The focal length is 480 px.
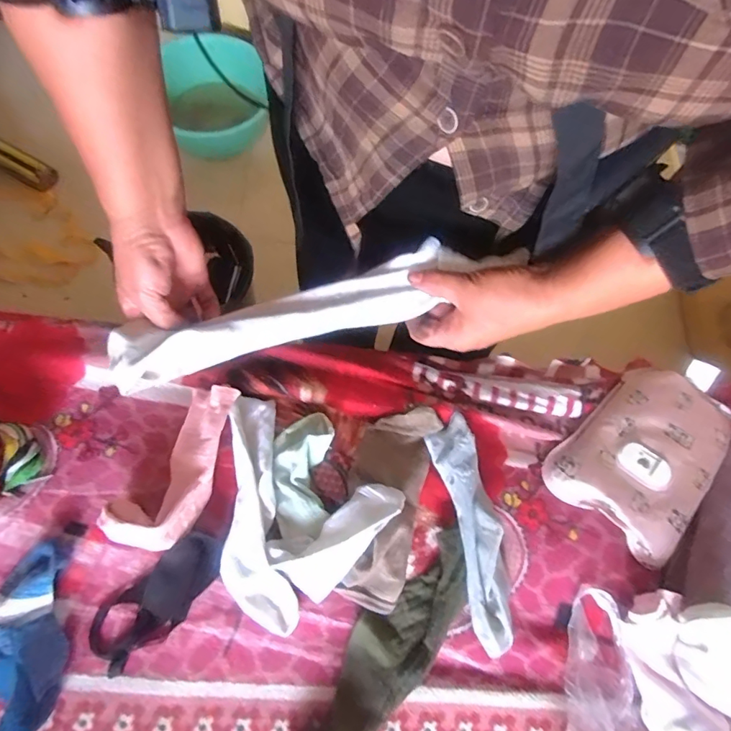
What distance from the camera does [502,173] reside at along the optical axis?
11.20 inches

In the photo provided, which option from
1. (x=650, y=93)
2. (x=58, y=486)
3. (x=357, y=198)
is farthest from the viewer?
(x=58, y=486)

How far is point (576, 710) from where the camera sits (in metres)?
0.486

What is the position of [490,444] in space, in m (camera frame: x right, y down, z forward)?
(0.152, 0.096, 0.591)

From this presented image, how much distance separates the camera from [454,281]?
35.7cm

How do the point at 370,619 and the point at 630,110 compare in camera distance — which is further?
the point at 370,619

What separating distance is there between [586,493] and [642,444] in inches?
3.85

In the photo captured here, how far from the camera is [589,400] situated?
0.633 meters

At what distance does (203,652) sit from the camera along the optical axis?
19.04 inches

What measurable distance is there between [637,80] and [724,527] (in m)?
0.557

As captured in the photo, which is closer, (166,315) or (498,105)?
(498,105)

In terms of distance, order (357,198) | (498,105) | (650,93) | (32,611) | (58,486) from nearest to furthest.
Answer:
(650,93) < (498,105) < (357,198) < (32,611) < (58,486)

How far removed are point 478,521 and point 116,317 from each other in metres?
1.050

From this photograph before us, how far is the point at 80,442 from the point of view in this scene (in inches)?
21.08

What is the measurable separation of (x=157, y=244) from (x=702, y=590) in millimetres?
629

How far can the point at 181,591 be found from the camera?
479 millimetres

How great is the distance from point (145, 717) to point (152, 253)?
0.437m

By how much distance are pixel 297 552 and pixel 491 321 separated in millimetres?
312

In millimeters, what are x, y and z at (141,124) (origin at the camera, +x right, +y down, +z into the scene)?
(-148, -159, 320)

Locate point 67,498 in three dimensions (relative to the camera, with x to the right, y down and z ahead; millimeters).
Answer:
(-313, 140, 509)

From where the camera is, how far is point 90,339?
605 mm

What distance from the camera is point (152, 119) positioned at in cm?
32.5

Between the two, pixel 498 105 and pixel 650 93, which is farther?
pixel 498 105
